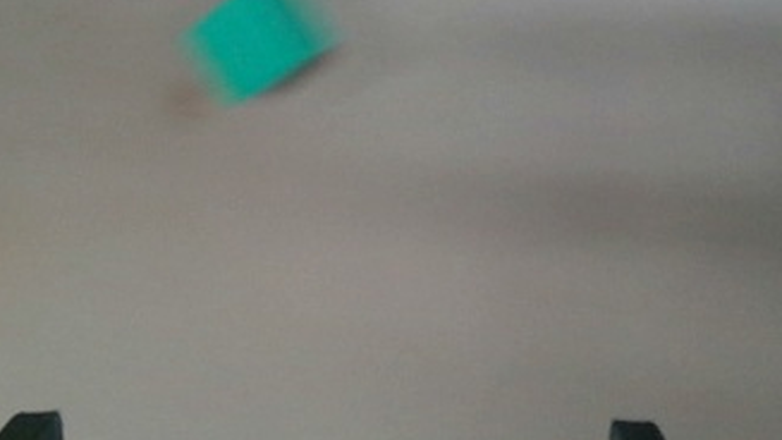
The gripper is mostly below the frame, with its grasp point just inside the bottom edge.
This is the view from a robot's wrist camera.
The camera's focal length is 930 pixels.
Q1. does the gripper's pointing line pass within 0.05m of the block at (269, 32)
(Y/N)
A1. N

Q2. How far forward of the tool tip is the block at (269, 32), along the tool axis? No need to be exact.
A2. 0.34m

